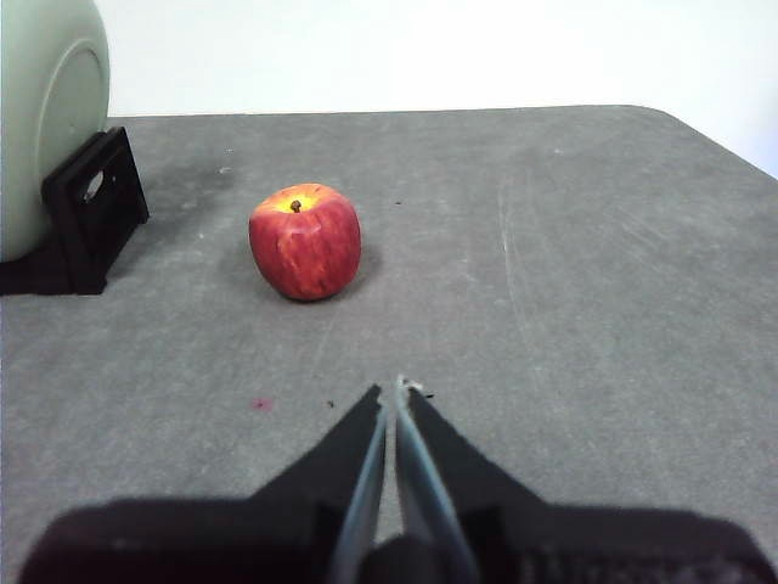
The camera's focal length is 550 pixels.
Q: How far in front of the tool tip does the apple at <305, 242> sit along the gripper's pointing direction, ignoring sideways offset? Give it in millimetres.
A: 206 millimetres from the fingertips.
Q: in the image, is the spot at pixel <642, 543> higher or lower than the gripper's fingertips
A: In the image, the spot at pixel <642, 543> appears lower than the gripper's fingertips.
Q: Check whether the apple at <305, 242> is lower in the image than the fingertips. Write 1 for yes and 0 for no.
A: 0.
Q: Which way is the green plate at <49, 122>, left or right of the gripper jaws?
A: Left, I think.
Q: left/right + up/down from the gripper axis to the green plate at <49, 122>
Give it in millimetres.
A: It's 207 millimetres left and 47 millimetres up.
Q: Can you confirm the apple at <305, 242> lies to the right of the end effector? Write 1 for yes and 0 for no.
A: 0
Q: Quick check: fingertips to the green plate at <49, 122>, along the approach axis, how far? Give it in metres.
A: 0.225 metres ahead.
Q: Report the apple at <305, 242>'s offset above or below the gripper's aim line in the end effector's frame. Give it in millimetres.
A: You'd move 21 millimetres down.
